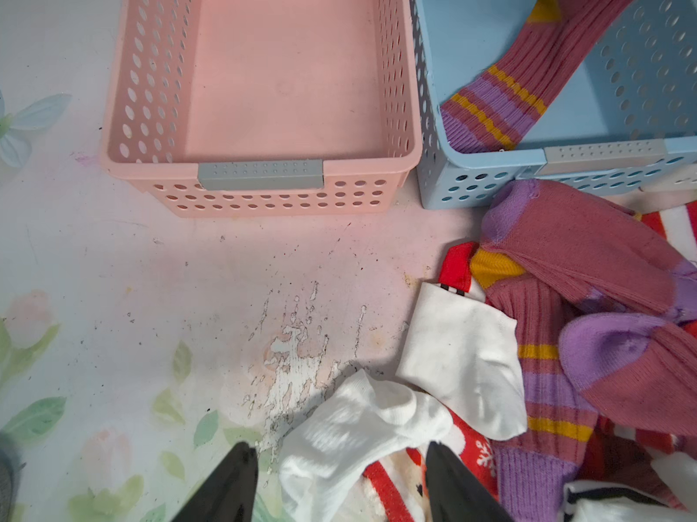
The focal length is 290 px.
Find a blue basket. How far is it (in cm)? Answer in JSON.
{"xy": [649, 107], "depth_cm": 24.9}
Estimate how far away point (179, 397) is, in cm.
23.3
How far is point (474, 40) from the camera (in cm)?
31.0
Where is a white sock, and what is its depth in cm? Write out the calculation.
Position in the image: (376, 417)
Edges: (282, 490), (417, 392)
Apparent span = √((417 − 282)² + (490 − 392)²) = 167 px
Actual span ≈ 11.5 cm
Distance from the camera = focal length × actual span / apparent span = 290 × 11.5 / 167 = 20.0 cm
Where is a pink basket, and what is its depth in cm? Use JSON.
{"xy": [268, 84], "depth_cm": 30.0}
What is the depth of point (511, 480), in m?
0.19
